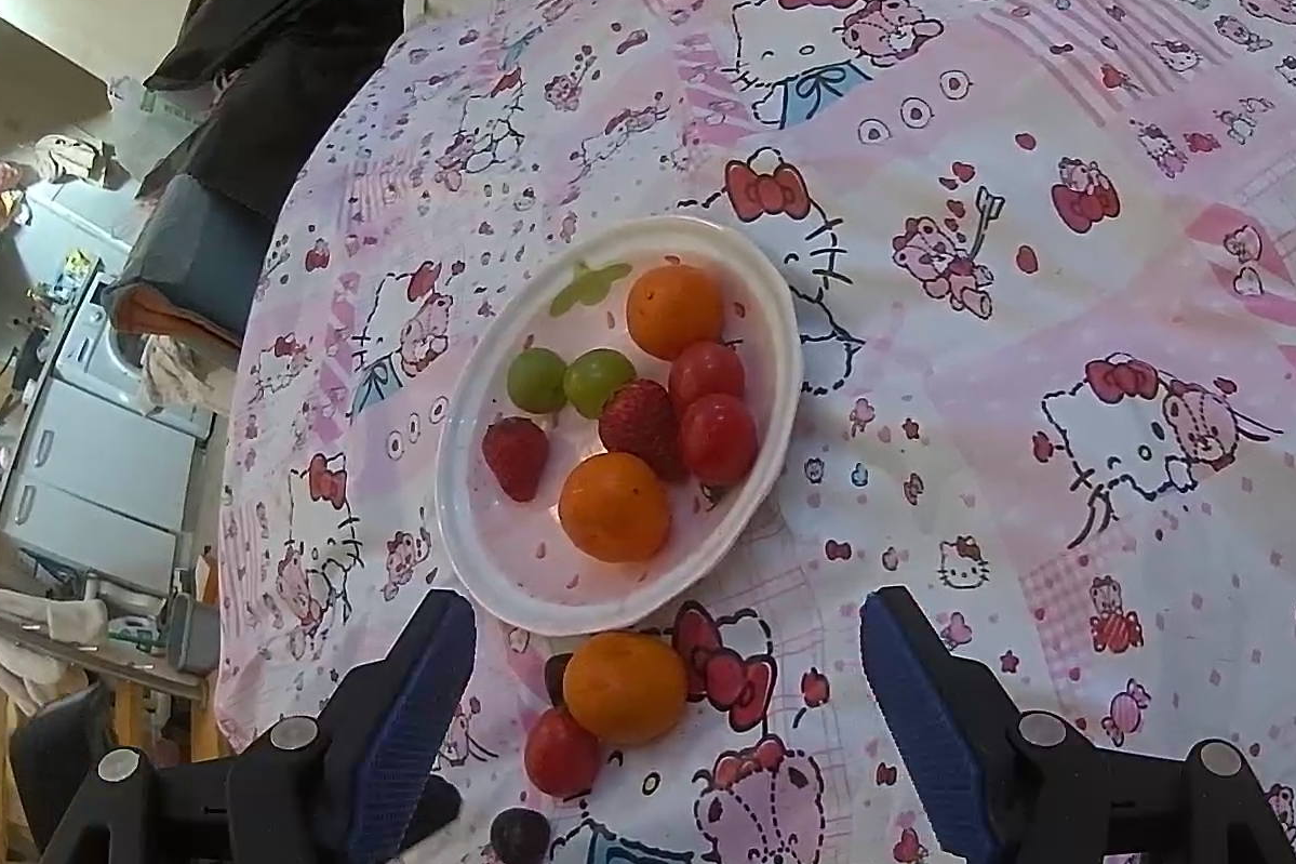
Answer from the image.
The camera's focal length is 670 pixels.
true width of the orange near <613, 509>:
4.3 centimetres
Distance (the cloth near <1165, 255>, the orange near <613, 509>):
22.0 centimetres
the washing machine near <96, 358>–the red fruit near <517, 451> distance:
278.6 centimetres
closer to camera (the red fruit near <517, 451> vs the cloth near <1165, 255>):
The cloth
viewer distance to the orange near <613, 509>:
24.7 centimetres
